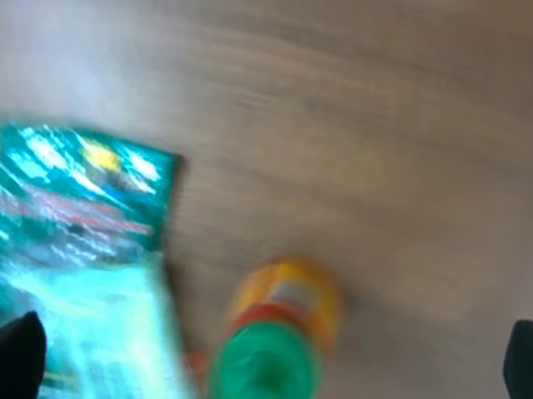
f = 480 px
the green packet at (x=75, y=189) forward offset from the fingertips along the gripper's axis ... 23.3 cm
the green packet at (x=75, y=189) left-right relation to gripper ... left
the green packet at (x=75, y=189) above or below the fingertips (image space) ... above
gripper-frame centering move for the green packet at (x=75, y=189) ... left by 14.6 cm, down by 8.7 cm
